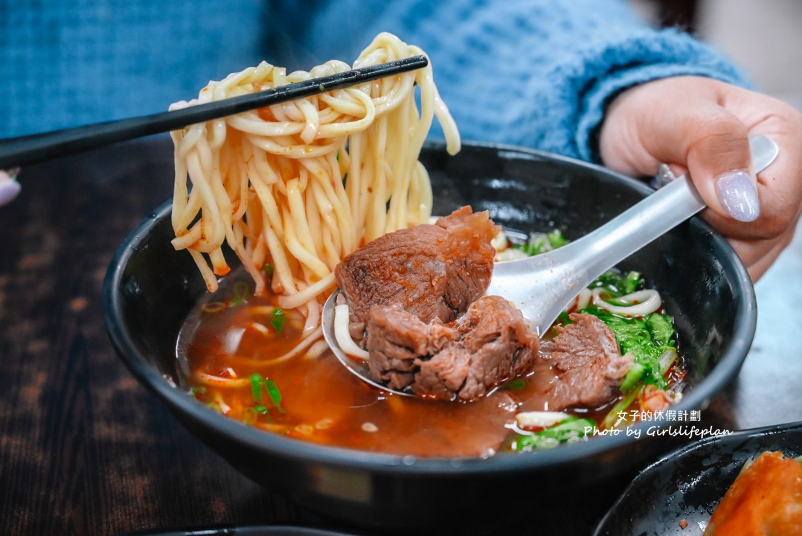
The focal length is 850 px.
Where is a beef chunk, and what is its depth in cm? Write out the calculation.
Position in the image: (450, 349)
Edge pixels: (369, 353), (539, 344)
Apparent span = √((539 - 369)² + (353 - 344)²) = 170 px
Physical span ≈ 5.4 cm
Distance from the camera = focal length × physical span / apparent span = 850 × 5.4 / 170 = 27.0 cm
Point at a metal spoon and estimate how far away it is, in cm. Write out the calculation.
Position in the image: (578, 257)
Edge pixels: (347, 366), (777, 151)
Apparent span = √((777 - 347)² + (366 - 151)²) = 481 px
Physical span ≈ 17.8 cm
Distance from the camera = focal length × physical span / apparent span = 850 × 17.8 / 481 = 31.5 cm
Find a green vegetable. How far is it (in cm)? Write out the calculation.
Position in the image: (640, 344)
Edge pixels: (595, 306), (665, 387)
Apparent span = √((665 - 595)² + (387 - 306)²) = 107 px
Physical span ≈ 3.8 cm
Distance from the camera = focal length × physical span / apparent span = 850 × 3.8 / 107 = 30.2 cm
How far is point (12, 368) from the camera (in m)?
0.332
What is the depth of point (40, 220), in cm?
42.3
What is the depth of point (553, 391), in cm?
27.5
